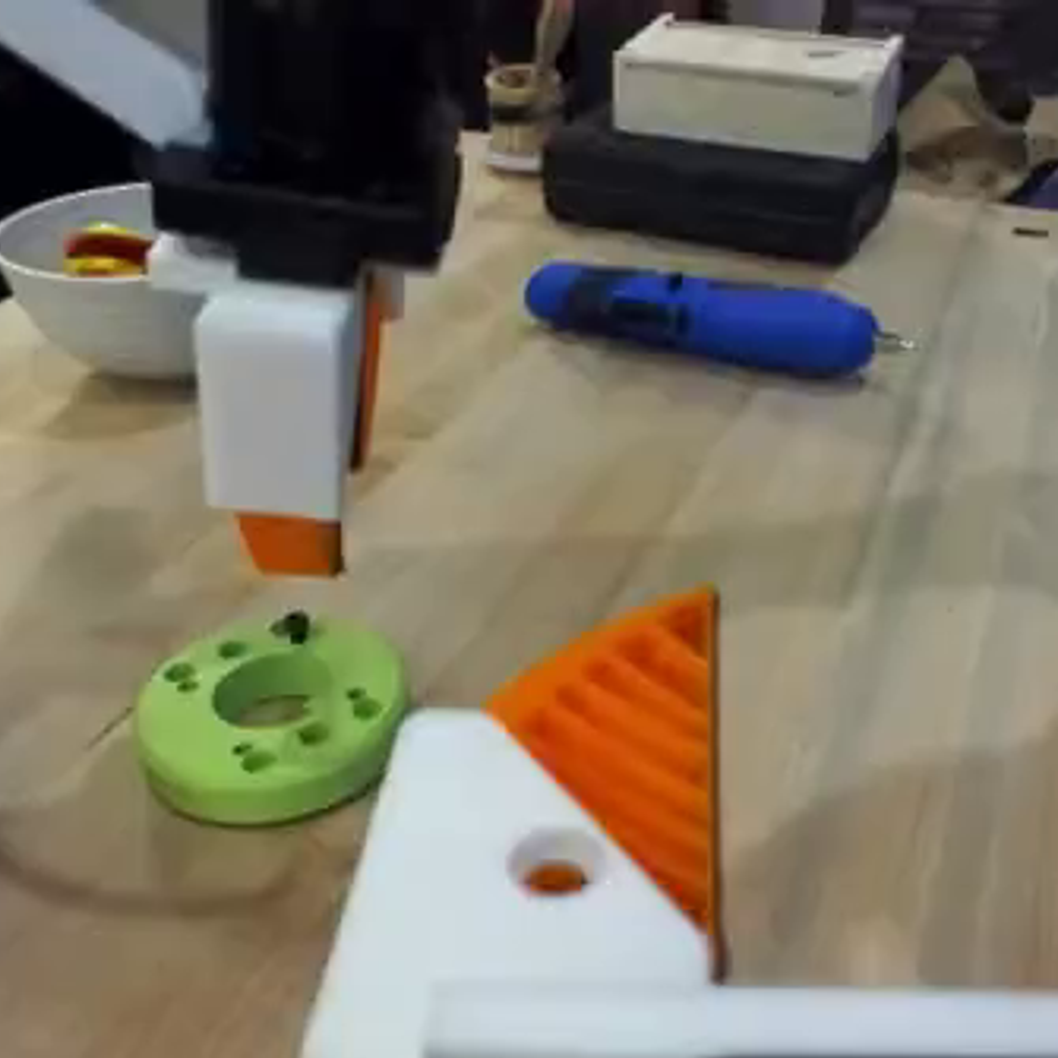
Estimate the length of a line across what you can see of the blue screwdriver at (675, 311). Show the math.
Real size ≈ 22.5 cm
Edges: (529, 287), (906, 349)
Size in the image = √((906 − 529)² + (349 − 287)²) = 382 px
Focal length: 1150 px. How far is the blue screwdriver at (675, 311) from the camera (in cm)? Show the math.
Distance = focal length × real size ÷ size in the image = 1150 × 22.5 ÷ 382 = 67.7 cm
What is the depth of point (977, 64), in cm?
171.1
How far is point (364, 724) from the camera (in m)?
0.377
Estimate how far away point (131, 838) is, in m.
0.360
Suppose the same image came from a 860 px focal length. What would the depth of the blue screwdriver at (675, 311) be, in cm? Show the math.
Distance = focal length × real size ÷ size in the image = 860 × 22.5 ÷ 382 = 50.7 cm
